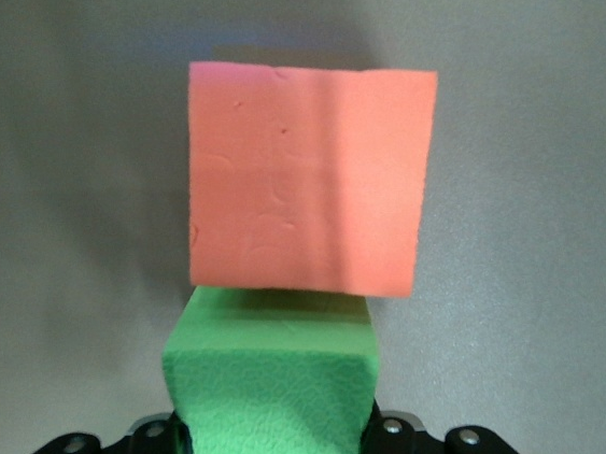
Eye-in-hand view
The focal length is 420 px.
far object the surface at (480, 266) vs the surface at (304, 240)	surface at (480, 266)
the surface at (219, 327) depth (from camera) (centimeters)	12
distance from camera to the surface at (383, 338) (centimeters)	18
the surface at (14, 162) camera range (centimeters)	18
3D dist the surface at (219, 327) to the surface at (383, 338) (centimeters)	9
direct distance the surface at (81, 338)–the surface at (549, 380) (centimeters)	21
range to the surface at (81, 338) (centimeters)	19
